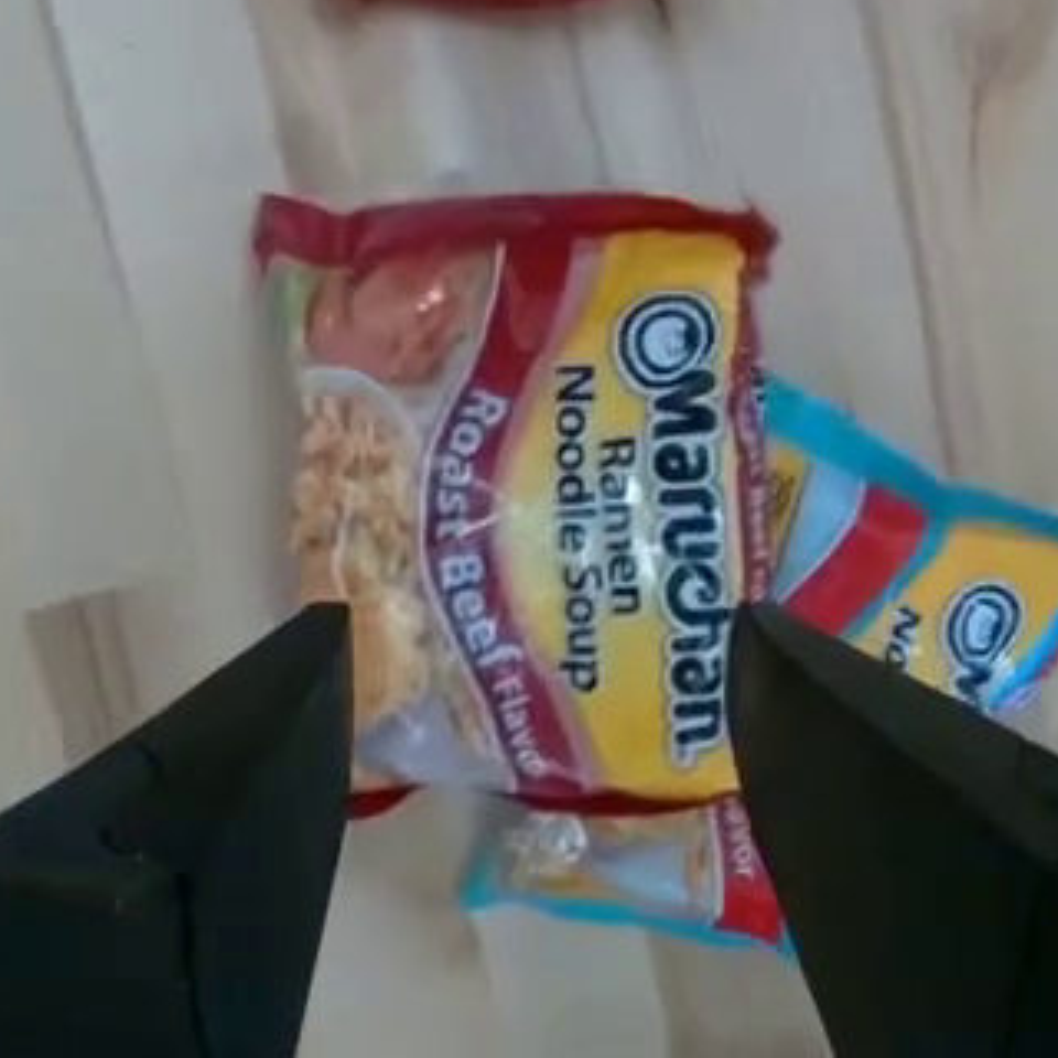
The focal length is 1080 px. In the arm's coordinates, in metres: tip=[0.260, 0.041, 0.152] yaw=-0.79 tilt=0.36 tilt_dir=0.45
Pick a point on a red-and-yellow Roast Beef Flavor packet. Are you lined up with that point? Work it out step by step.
Red-and-yellow Roast Beef Flavor packet: pixel (514, 514)
Where the gripper would land: (423, 544)
Error right in the picture ≈ 0.018 m
Error up in the picture ≈ 0.007 m
Picture right, in the arm's axes = (cos(yaw), sin(yaw)) = (cos(-0.79), sin(-0.79)) = (0.704, -0.710)
Picture up, in the arm's axes = (-sin(yaw), cos(yaw)) = (0.710, 0.704)
Move = error right * picture right + error up * picture up = 0.018 * (0.704, -0.710) + 0.007 * (0.710, 0.704) = (0.018, -0.008) m
Goal = tip + move = (0.260, 0.041) + (0.018, -0.008) = (0.278, 0.033) m
Distance to move = sqrt(0.018^2 + (-0.008)^2) = 0.01970 m
Lined up (within 0.02 m)? 0.01970 < 0.02, so yes
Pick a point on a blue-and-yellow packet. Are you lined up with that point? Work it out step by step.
Blue-and-yellow packet: pixel (963, 583)
Where the gripper would land: (423, 544)
Error right in the picture ≈ 0.128 m
Error up in the picture ≈ -0.010 m
Picture right, in the arm's axes = (cos(yaw), sin(yaw)) = (cos(-0.79), sin(-0.79)) = (0.704, -0.710)
Picture up, in the arm's axes = (-sin(yaw), cos(yaw)) = (0.710, 0.704)
Move = error right * picture right + error up * picture up = 0.128 * (0.704, -0.710) + (-0.010) * (0.710, 0.704) = (0.083, -0.098) m
Goal = tip + move = (0.260, 0.041) + (0.083, -0.098) = (0.343, -0.057) m
Distance to move = sqrt(0.083^2 + (-0.098)^2) = 0.128 m
Lined up (within 0.02 m)? 0.128 >= 0.02, so no
